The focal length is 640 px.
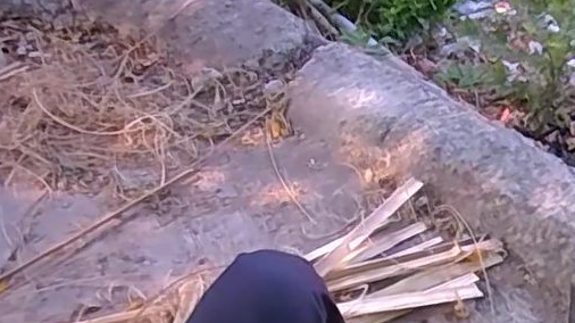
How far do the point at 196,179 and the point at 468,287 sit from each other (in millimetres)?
645

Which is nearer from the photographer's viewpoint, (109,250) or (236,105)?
(109,250)

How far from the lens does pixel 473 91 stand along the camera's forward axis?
216.7cm

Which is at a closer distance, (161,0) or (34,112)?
(34,112)

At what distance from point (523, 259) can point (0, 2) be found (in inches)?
68.65

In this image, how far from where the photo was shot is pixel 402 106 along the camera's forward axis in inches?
57.67

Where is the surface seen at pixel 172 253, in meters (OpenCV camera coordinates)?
(-0.235, 0.186, 1.323)

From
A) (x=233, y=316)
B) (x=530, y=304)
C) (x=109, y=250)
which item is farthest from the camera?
(x=109, y=250)

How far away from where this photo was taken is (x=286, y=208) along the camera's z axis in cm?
138.5

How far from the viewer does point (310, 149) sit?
150.7cm

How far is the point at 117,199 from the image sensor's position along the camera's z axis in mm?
1412

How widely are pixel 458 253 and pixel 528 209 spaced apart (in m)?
0.16

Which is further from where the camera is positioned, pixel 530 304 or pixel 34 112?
pixel 34 112

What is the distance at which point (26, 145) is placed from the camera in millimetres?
1573

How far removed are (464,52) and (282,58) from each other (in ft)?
4.06

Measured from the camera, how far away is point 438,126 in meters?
1.40

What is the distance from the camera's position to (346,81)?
1.56m

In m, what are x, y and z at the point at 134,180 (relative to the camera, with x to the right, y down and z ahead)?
(-0.343, 0.041, 1.453)

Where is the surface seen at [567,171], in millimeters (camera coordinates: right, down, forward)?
(587, 20, 1323)

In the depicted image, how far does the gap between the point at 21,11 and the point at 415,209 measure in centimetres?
141.3

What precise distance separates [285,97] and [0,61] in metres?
0.89

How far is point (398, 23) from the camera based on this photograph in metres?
2.38

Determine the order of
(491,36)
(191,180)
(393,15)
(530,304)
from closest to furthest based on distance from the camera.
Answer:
(530,304), (191,180), (393,15), (491,36)
